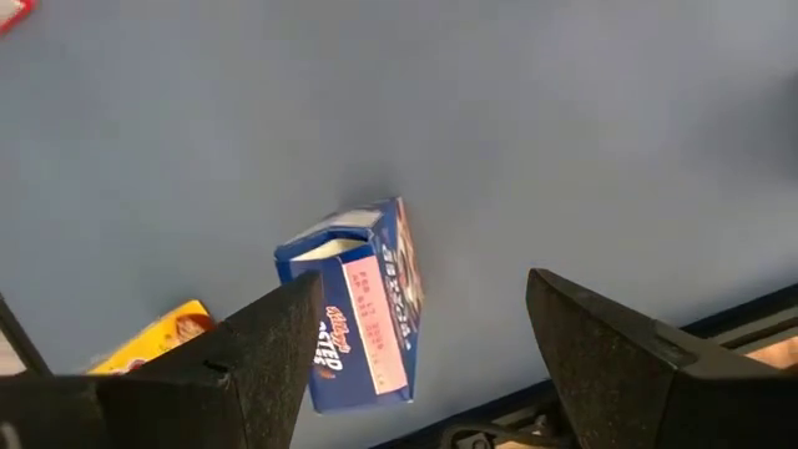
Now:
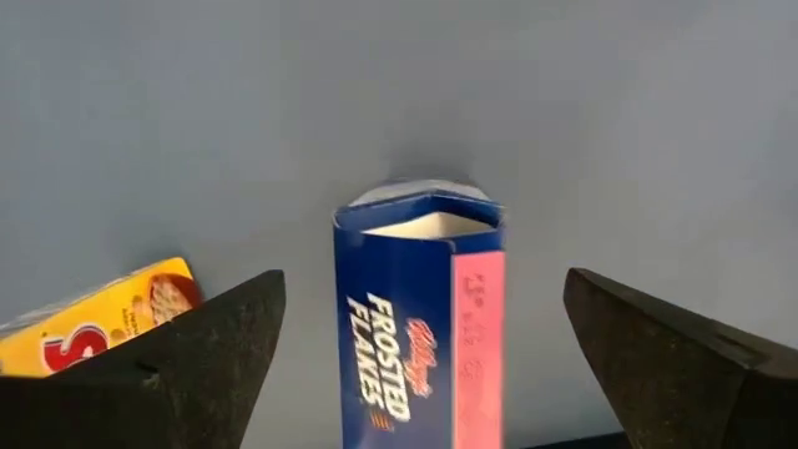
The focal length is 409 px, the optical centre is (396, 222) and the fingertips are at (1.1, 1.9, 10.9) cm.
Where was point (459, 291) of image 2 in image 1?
[351, 284]
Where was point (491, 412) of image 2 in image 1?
[393, 354]
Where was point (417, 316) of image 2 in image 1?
[330, 304]
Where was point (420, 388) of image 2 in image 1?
[343, 348]
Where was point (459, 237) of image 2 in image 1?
[344, 252]
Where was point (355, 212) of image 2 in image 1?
[286, 248]
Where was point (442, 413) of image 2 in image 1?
[361, 361]
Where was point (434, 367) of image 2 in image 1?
[348, 333]
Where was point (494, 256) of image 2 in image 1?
[369, 259]
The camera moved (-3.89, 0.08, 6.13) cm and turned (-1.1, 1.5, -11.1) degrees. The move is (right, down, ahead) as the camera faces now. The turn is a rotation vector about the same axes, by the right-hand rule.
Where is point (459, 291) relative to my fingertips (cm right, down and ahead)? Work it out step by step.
In image 1: (351, 284)
Lens distortion: small
Without the rotation = (351, 284) rotated by (1.1, -1.5, 11.1) degrees = (330, 265)
Shift in x = 330 − 459 = -129 px
Pixels from centre = 330 − 396 = -66 px
Depth = (focal length × move right − pixels from centre × move ahead) / shift = (409 × (-3.89) − (-66) × 6.13) / (-129) = (-1591.01 − (-404.58)) / (-129) = -1186.43 / (-129) = 9.2 cm
Right of the camera = (x − centre x) × depth / focal length = (459 − 396) × 9.2 / 409 = 1.4 cm
Down from the camera = (y − centre y) × depth / focal length = (291 − 222) × 9.2 / 409 = 1.6 cm
From the fingertips = (right, down, depth) − fingertips = (1.4, 1.6, 9.2) − (1.1, 1.9, 10.9) = (0.3, -0.3, -1.7) cm
Would the fingertips close on that exact spot? yes
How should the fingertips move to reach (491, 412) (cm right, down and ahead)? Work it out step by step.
In image 1: (393, 354)
Lens distortion: small
Without the rotation = (393, 354) rotated by (1.1, -1.5, 11.1) degrees = (358, 342)
Shift in x = 358 − 491 = -133 px
Pixels from centre = 358 − 396 = -38 px
Depth = (focal length × move right − pixels from centre × move ahead) / shift = (409 × (-3.89) − (-38) × 6.13) / (-133) = (-1591.01 − (-232.94)) / (-133) = -1358.07 / (-133) = 10.2 cm
Right of the camera = (x − centre x) × depth / focal length = (491 − 396) × 10.2 / 409 = 2.4 cm
Down from the camera = (y − centre y) × depth / focal length = (412 − 222) × 10.2 / 409 = 4.7 cm
From the fingertips = (right, down, depth) − fingertips = (2.4, 4.7, 10.2) − (1.1, 1.9, 10.9) = (1.3, 2.8, -0.7) cm
Would the fingertips close on that exact spot? no
